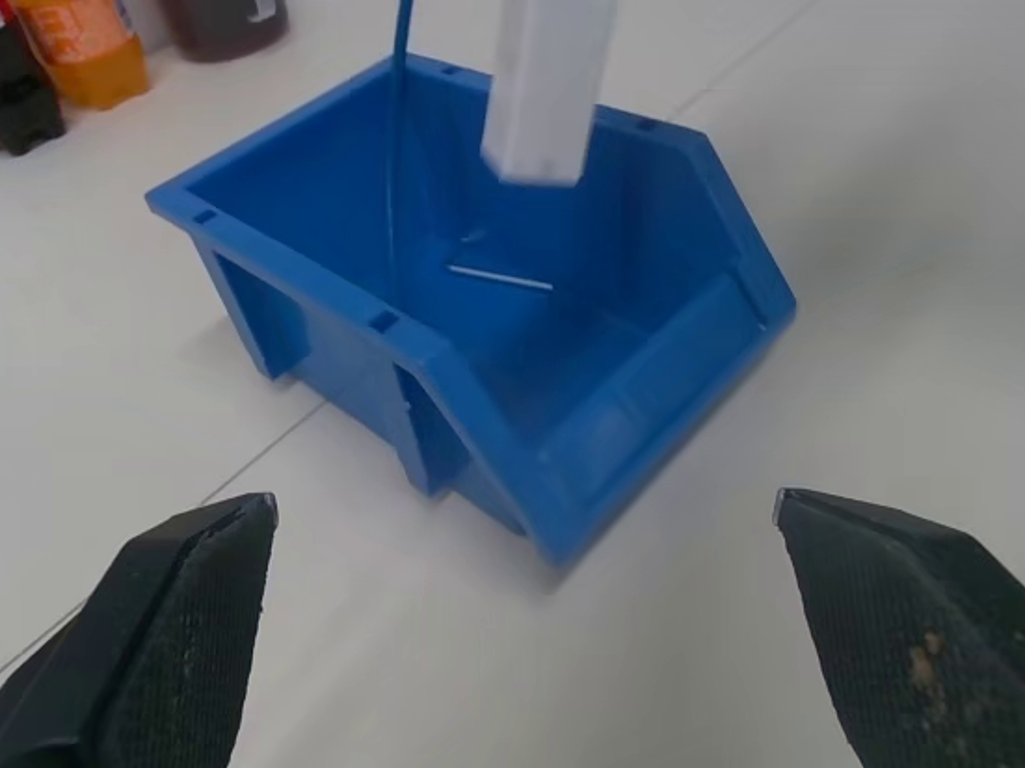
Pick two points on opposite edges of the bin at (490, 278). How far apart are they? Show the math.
Actual size ≈ 15.5 cm
Endpoints: (332, 401), (686, 128)
Size in the image = √((686 - 332)² + (401 - 128)²) = 447 px
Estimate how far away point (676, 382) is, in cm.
21.8
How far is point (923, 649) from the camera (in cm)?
7.1
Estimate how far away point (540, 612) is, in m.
0.217
